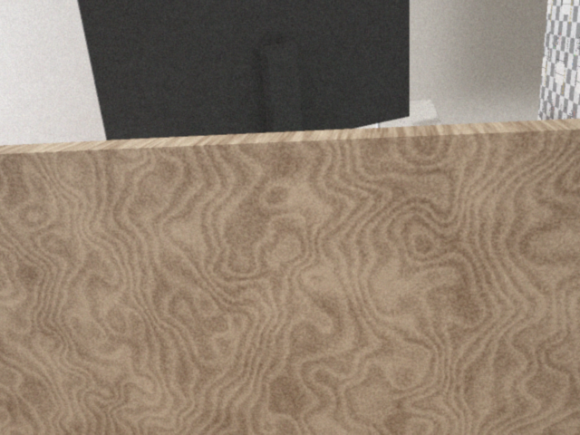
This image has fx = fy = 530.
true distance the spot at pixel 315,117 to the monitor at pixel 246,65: 16.3 cm
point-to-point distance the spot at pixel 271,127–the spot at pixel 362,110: 20.4 cm
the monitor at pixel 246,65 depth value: 85.1 cm
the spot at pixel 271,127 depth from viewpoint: 88.5 cm
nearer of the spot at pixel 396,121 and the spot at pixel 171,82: The spot at pixel 171,82
